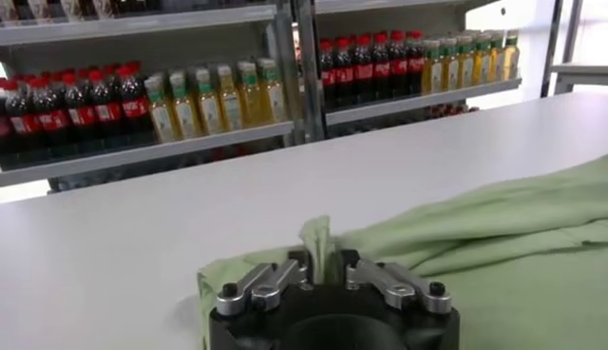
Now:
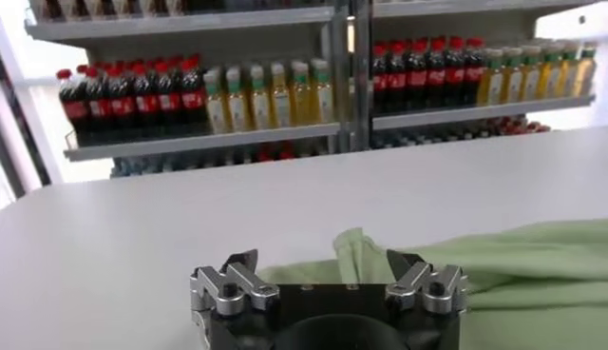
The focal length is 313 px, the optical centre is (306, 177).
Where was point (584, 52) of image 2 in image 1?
[508, 40]
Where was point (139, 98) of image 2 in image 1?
[72, 110]
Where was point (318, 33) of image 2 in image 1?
[263, 34]
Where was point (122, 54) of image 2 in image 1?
[48, 65]
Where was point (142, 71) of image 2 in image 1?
[73, 81]
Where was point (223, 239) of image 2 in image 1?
[177, 244]
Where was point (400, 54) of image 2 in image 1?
[346, 49]
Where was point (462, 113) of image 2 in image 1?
[409, 103]
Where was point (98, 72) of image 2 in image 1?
[19, 85]
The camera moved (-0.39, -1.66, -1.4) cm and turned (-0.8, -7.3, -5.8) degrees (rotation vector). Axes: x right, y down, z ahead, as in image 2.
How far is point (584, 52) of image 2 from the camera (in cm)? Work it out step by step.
In image 1: (508, 40)
Lens distortion: small
Corrected for the turn = (508, 40) rotated by (0.8, 7.3, 5.8) degrees = (587, 46)
Parallax in y = 46 - 52 = -6 px, too small to triangulate
Depth by eye ≈ 112.6 cm
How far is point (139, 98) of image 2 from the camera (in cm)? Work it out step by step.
In image 1: (72, 110)
Lens distortion: small
Corrected for the turn = (72, 110) rotated by (0.8, 7.3, 5.8) degrees = (136, 91)
Parallax in y = 91 - 98 = -7 px, too small to triangulate
Depth by eye ≈ 97.2 cm
